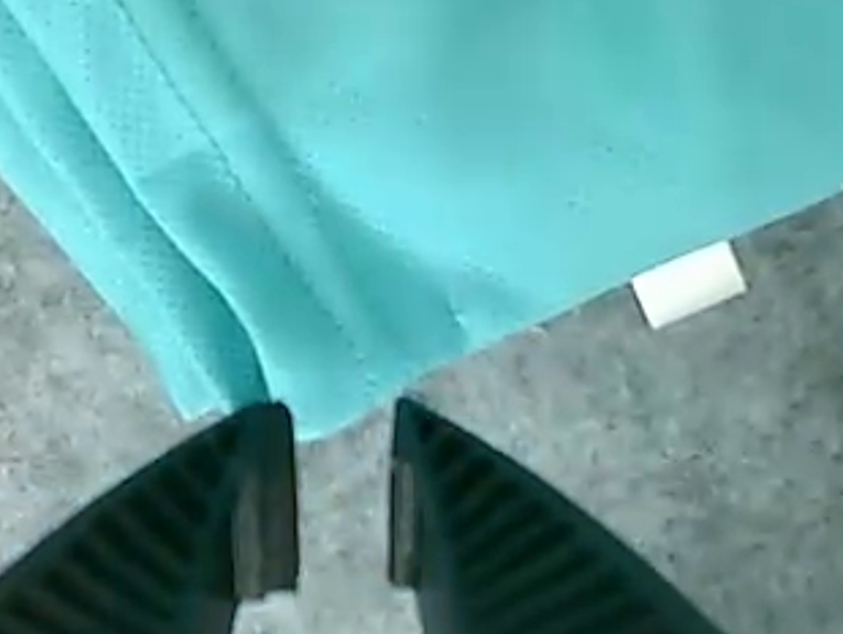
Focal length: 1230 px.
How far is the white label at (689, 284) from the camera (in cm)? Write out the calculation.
Real size ≈ 1.4 cm
Opposite edges: (641, 305), (741, 263)
Apparent size = √((741 − 641)² + (305 − 263)²) = 108 px
Distance = focal length × real size / apparent size = 1230 × 1.4 / 108 = 15.9 cm
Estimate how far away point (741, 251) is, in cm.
16.5
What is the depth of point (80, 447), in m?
0.171
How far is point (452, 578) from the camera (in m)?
0.104
